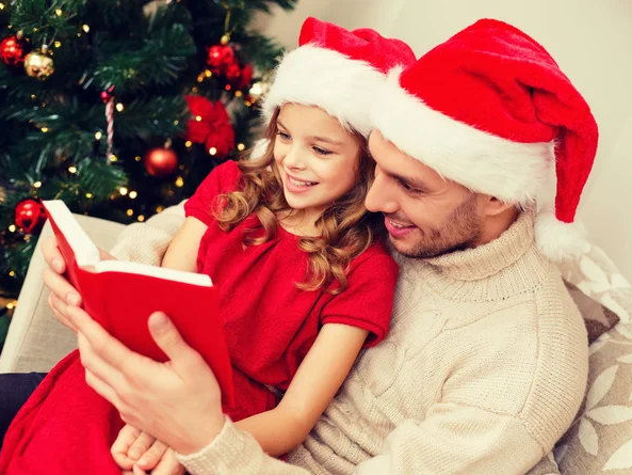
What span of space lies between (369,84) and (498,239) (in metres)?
0.41

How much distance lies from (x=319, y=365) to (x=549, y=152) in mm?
594

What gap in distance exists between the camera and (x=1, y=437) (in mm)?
1131

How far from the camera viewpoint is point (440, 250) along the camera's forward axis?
113 centimetres

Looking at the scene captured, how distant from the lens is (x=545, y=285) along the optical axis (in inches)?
42.4

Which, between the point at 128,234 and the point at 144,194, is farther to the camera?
the point at 144,194

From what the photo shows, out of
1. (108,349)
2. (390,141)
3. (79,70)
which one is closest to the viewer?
(108,349)

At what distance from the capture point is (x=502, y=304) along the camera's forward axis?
1.08 meters

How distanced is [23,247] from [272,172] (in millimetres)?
918

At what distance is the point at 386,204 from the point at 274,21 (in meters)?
1.32

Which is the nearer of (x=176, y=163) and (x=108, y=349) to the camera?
(x=108, y=349)

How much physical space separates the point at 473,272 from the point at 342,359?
315 millimetres

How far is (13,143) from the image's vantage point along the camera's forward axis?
188 centimetres

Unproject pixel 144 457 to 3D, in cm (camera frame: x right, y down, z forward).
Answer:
(-28, 36, 92)

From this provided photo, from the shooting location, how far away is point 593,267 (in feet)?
4.42

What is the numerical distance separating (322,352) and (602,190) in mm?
922

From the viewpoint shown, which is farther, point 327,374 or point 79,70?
point 79,70

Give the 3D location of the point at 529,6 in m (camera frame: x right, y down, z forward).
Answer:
(0.60, -0.65, 1.56)

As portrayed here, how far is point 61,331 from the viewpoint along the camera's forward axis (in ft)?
4.62

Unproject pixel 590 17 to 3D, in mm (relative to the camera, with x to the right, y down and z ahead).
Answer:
(713, -569, 1447)

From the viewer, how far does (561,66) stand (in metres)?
1.53

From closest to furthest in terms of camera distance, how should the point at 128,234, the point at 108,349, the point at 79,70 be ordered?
the point at 108,349
the point at 128,234
the point at 79,70

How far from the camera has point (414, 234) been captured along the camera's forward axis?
113 centimetres
